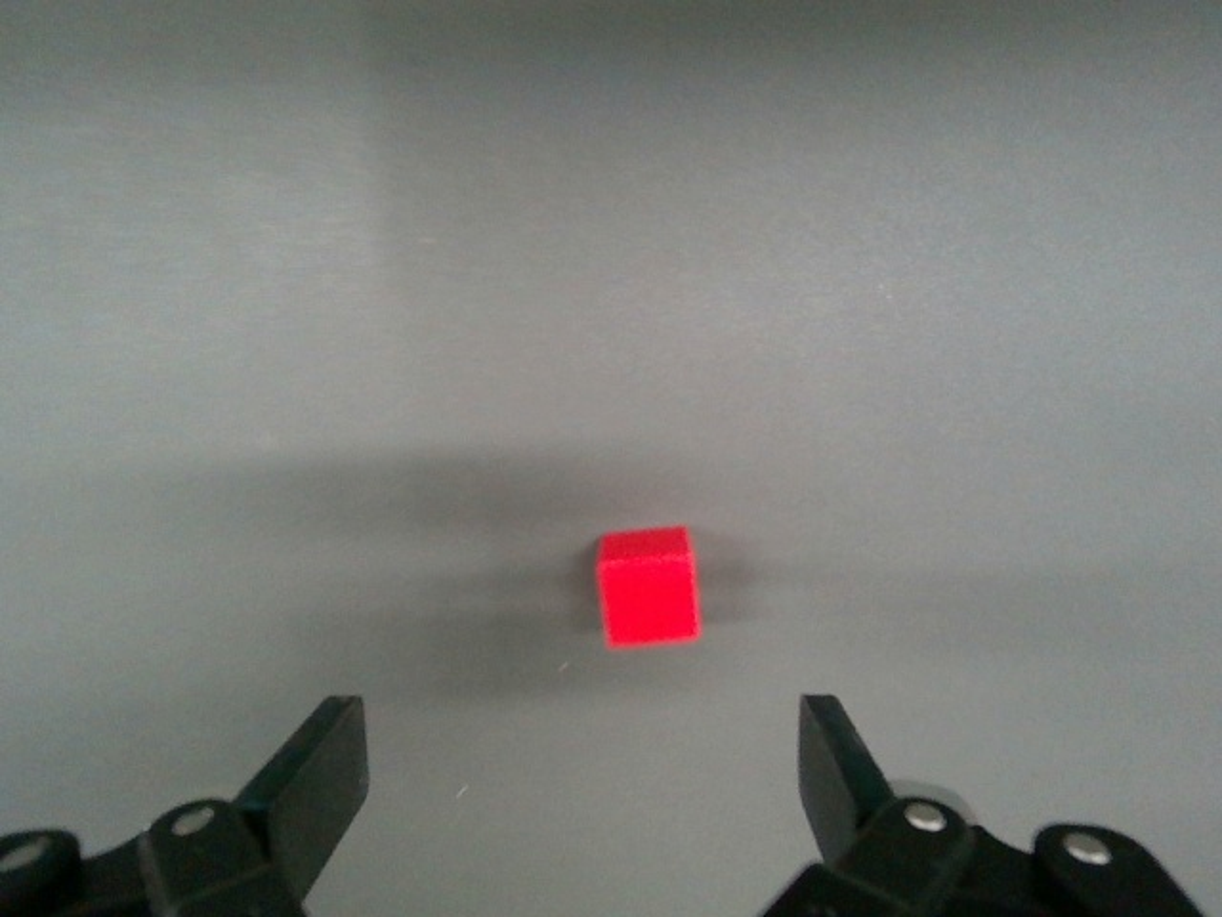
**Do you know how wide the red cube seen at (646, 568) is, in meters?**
The red cube seen at (646, 568): about 0.035 m.

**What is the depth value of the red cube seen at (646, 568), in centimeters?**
Estimated at 27.0 cm.

